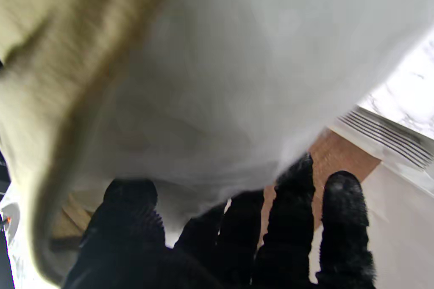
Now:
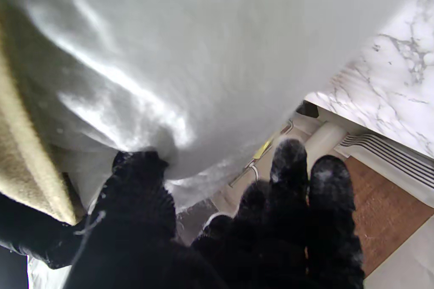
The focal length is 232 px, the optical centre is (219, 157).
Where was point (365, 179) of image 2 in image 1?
[323, 139]
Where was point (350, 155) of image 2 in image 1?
hidden
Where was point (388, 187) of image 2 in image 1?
[342, 143]
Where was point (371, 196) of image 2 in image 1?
[328, 152]
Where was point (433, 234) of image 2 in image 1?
[378, 181]
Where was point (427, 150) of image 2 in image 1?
[373, 107]
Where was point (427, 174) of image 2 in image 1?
[376, 130]
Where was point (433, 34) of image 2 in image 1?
out of view
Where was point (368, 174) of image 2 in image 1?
[326, 134]
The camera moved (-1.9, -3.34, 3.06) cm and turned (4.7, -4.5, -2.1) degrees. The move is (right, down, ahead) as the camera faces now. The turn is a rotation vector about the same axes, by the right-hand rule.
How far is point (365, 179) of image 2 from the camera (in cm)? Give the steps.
In image 1: (323, 139)
Lens distortion: small
Corrected for the turn = (323, 139) rotated by (-4.7, 4.5, 2.1) degrees = (346, 162)
Parallax in x = 346 - 365 = -19 px
Pixels from centre = 346 - 219 = 127 px
Depth = (focal length * move right - pixels from centre * move ahead) / parallax = (232 * (-1.9) - 127 * 3.06) / (-19) = (-440.8 - 388.62) / (-19) = -829.42 / (-19) = 43.7 cm
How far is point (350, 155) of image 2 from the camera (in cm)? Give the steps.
In image 1: hidden, so can't triangulate
Depth ≈ 45.9 cm
